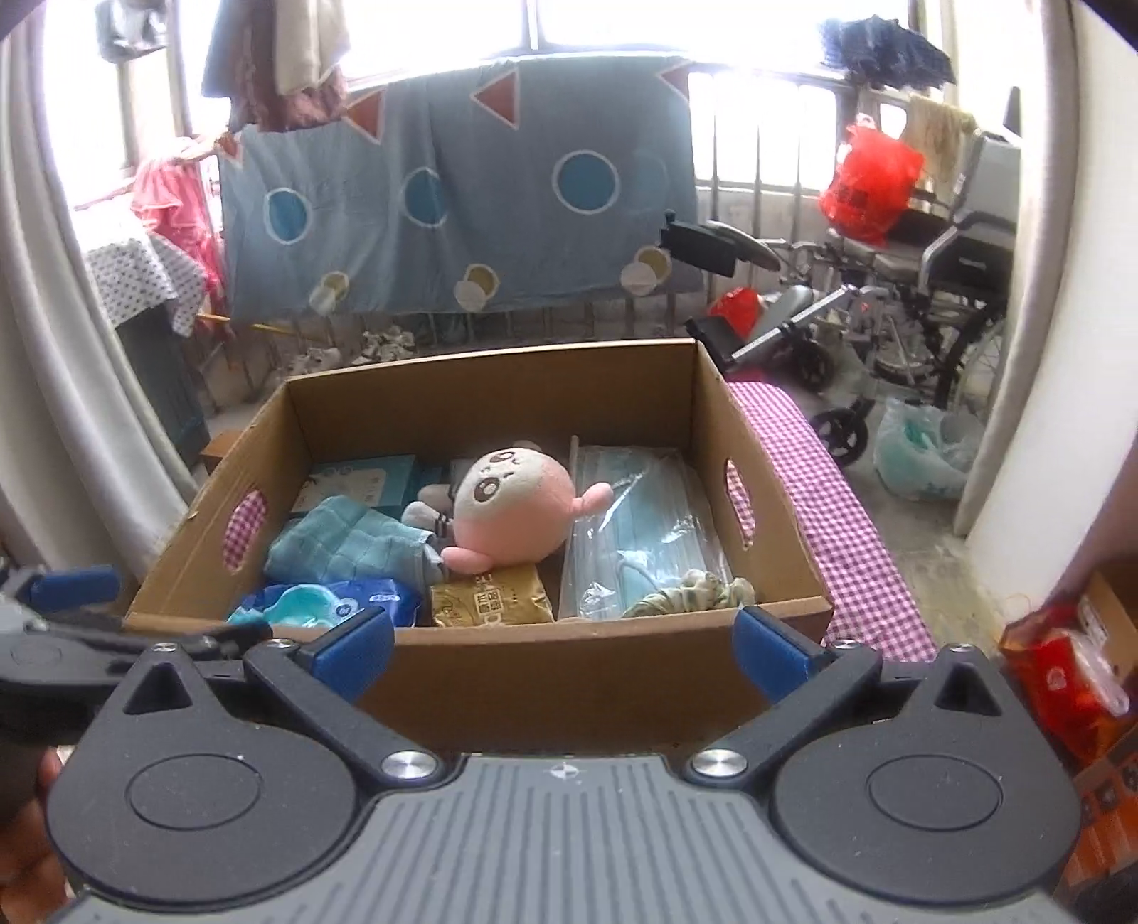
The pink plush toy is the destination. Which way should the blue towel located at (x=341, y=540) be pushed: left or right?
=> Right
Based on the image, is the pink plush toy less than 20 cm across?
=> Yes
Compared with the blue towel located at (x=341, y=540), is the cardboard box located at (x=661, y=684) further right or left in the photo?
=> Right
